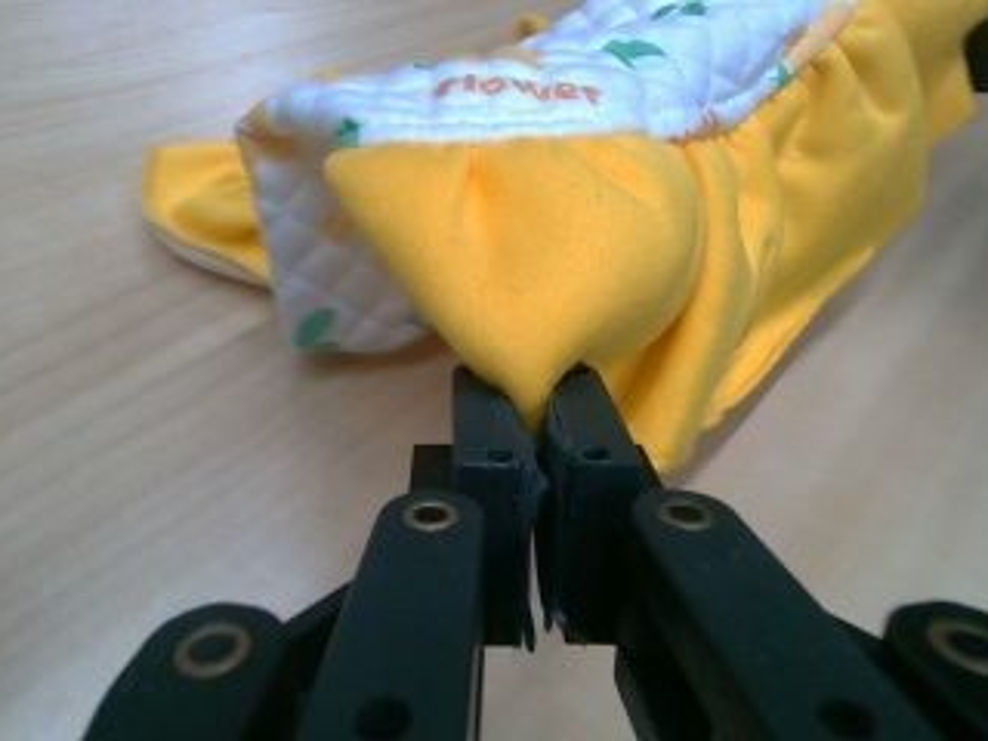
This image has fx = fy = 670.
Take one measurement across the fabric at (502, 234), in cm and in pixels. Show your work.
Actual size ≈ 21.4 cm
Endpoints: (171, 234), (890, 234)
Size in pixels = 890 - 171 = 719 px
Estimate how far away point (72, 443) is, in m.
0.163
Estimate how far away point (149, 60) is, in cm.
24.5
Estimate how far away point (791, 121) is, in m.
0.172
